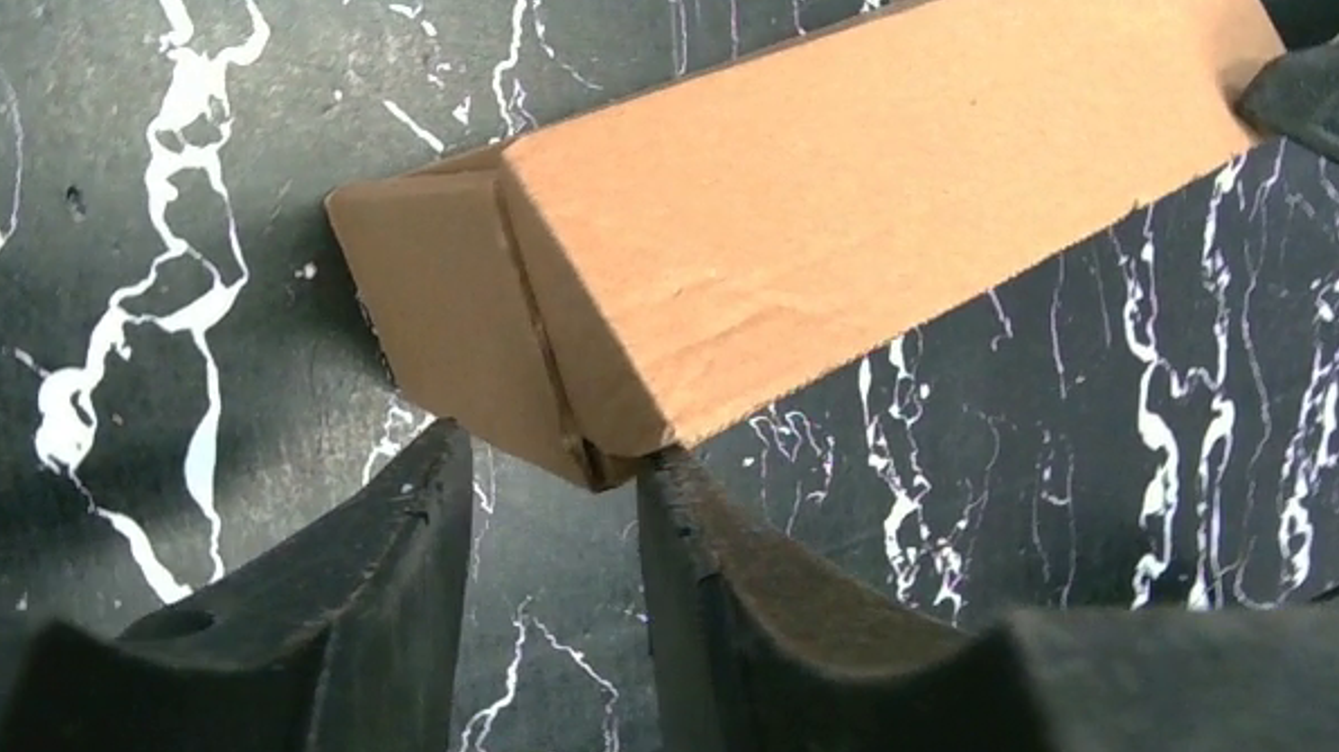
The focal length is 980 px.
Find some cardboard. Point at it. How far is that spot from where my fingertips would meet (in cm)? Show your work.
Where the fingertips would meet: pixel (549, 447), depth: about 14.9 cm
Cardboard: pixel (626, 271), depth: about 13.6 cm
Forward = object depth - fingertip depth = 13.6 - 14.9 = -1.3 cm
Right of the fingertips: about 1.1 cm
Down from the fingertips: about -2.6 cm
Total distance = sqrt(forward^2 + right^2 + down^2) = sqrt((-1.3)^2 + 1.1^2 + (-2.6)^2) = 3.1 cm
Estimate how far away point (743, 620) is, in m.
0.08
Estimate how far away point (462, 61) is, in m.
0.23
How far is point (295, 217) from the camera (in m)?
0.21
